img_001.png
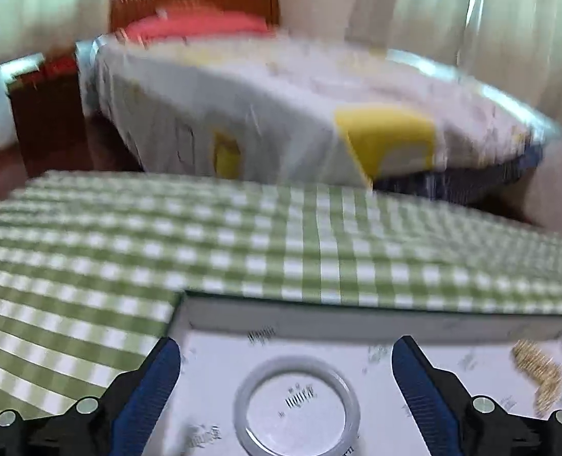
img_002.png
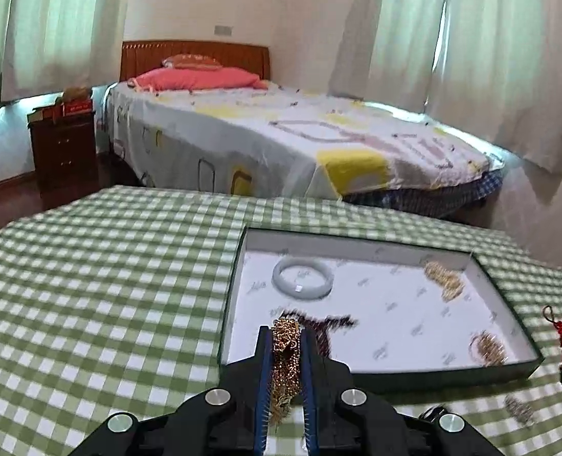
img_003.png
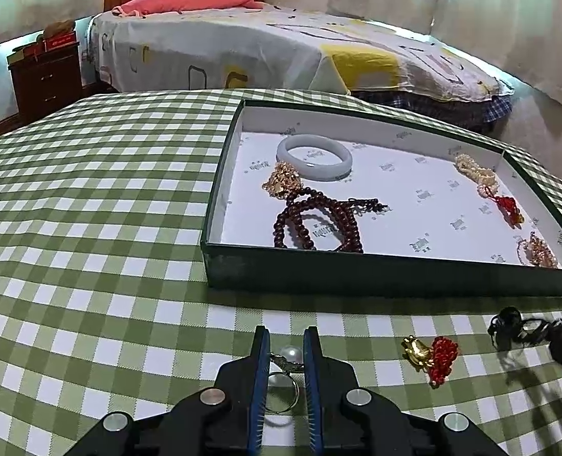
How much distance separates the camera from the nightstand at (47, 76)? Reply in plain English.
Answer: About 133.5 centimeters.
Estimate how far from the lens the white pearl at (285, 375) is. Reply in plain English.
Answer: Roughly 13.5 centimeters.
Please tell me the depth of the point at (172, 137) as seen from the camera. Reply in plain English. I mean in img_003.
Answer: Depth: 30.5 centimeters.
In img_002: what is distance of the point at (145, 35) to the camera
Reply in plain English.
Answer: I'd estimate 196.5 centimeters.
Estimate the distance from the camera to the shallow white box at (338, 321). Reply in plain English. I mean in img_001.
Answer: Somewhere near 18.0 centimeters.
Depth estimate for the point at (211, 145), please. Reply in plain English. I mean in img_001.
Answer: It's about 56.9 centimeters away.
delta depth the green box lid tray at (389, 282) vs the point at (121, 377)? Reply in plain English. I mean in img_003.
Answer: Around 4.3 centimeters deeper.
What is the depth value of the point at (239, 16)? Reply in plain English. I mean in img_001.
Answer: The depth is 174.7 centimeters.
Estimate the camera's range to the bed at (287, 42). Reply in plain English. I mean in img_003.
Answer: Estimated at 51.1 centimeters.
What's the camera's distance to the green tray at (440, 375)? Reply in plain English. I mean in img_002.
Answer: The green tray at (440, 375) sits about 22.0 centimeters away.
